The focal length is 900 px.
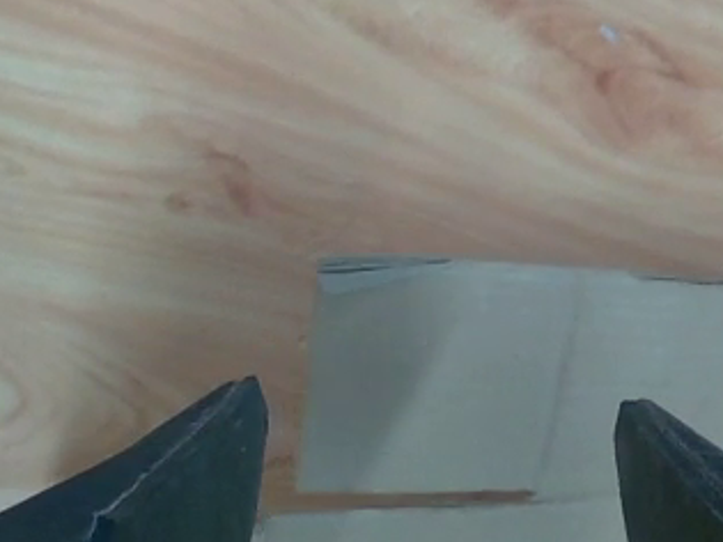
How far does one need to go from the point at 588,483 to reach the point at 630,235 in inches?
6.44

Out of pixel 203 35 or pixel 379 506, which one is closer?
pixel 379 506

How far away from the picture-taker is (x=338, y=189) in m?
0.320

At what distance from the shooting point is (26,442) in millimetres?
275

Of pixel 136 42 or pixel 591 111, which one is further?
pixel 591 111

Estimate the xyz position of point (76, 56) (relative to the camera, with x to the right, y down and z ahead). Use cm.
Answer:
(-9.2, -7.0, 30.2)

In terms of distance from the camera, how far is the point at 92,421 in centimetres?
28.1

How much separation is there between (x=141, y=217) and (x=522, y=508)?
0.518 feet

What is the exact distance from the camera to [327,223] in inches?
12.44

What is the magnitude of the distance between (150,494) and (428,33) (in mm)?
274

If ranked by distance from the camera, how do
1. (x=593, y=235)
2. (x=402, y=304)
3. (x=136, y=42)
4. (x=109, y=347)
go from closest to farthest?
(x=402, y=304), (x=109, y=347), (x=136, y=42), (x=593, y=235)

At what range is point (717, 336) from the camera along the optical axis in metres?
0.211

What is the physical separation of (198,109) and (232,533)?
0.205m

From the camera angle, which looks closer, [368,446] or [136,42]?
[368,446]

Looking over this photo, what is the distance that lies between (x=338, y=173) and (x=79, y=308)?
98 mm

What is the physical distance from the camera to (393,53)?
33.7cm

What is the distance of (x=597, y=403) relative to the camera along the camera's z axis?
0.208 meters

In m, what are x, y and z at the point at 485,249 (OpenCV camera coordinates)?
(0.046, -0.008, 0.333)

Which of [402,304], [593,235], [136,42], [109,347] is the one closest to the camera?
[402,304]

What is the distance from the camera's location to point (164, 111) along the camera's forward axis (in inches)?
12.08

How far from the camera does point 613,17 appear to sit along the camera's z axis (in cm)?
37.1

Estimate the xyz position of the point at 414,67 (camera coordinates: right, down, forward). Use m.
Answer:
(0.020, -0.076, 0.338)

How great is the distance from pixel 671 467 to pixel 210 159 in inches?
8.95
